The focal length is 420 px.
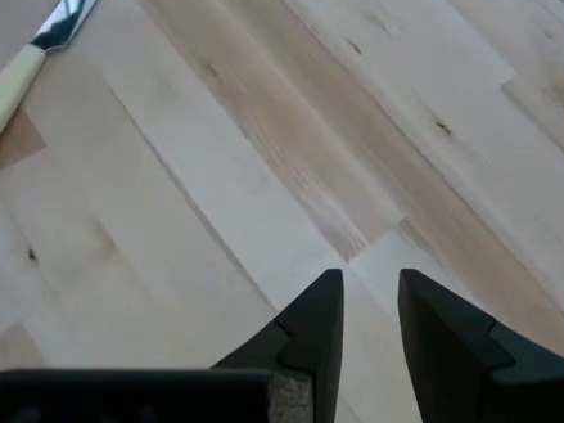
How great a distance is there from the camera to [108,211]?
0.225 metres

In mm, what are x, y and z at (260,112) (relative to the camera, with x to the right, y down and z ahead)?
(-12, -57, 246)

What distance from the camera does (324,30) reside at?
266 millimetres

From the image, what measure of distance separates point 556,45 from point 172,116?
0.262 m

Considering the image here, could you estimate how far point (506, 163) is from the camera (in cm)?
23.9

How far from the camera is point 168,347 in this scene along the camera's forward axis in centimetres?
20.4

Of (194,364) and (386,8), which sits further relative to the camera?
(386,8)

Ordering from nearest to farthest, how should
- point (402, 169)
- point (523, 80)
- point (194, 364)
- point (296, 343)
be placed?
point (296, 343) → point (194, 364) → point (402, 169) → point (523, 80)

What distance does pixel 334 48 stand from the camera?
262mm

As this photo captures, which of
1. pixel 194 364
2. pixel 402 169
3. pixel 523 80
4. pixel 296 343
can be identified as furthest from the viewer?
pixel 523 80

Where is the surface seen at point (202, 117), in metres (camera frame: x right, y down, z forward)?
(-0.044, -0.053, 0.244)

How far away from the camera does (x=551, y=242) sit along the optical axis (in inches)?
8.80

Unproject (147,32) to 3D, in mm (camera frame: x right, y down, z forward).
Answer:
(-80, -107, 261)

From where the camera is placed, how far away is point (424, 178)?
9.25 inches

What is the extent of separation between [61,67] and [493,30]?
10.79 inches

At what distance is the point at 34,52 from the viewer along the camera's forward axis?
0.253 metres

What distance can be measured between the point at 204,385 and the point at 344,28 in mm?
271

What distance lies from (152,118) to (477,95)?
198mm

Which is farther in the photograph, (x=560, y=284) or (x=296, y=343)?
(x=560, y=284)

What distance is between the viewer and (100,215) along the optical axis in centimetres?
22.4

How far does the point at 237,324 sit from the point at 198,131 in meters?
0.108

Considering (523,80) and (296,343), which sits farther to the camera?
(523,80)

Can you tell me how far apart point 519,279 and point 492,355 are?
7.37 inches
